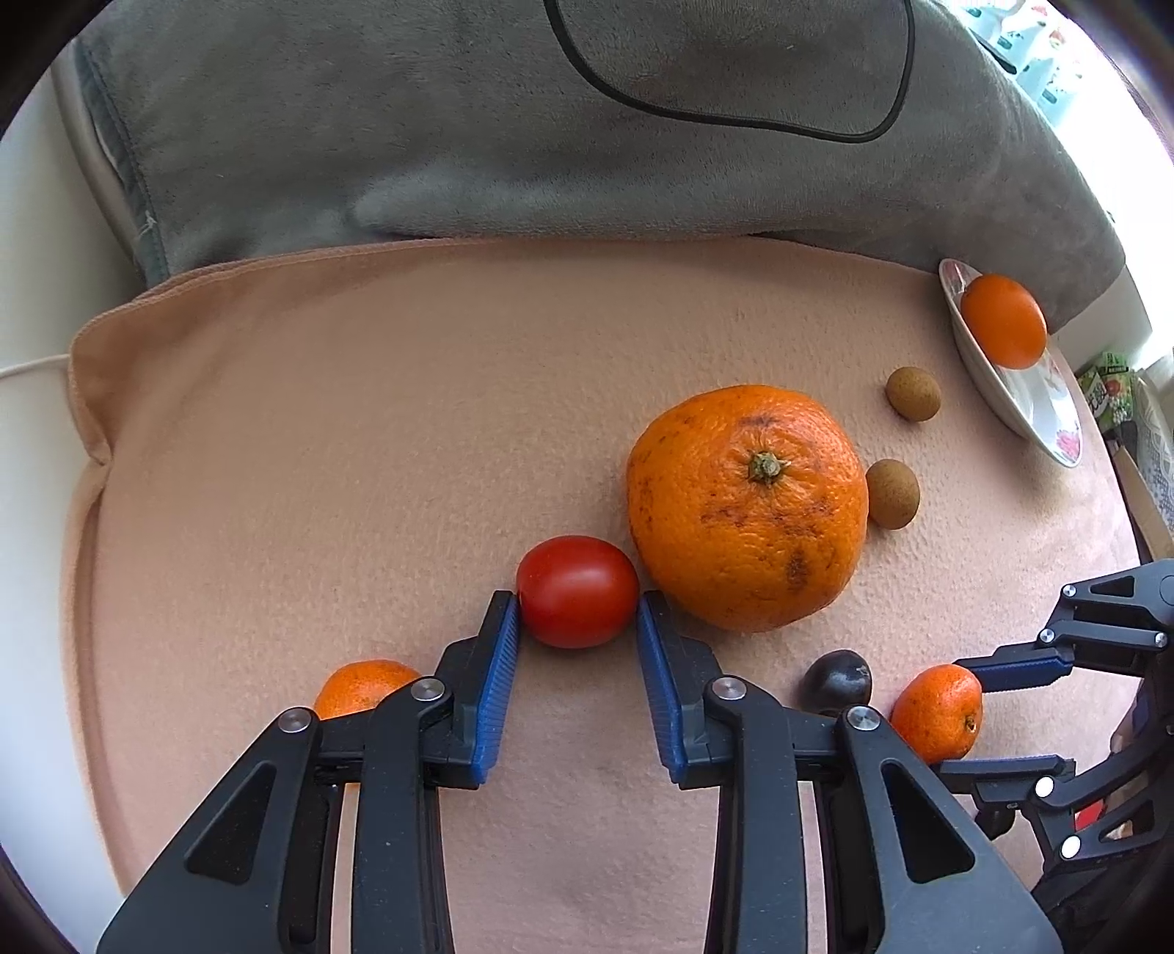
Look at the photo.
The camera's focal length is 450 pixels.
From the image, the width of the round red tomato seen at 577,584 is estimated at 0.031 m.
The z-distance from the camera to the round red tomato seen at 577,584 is 0.108 m.
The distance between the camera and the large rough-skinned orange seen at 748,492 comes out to 0.098 m.
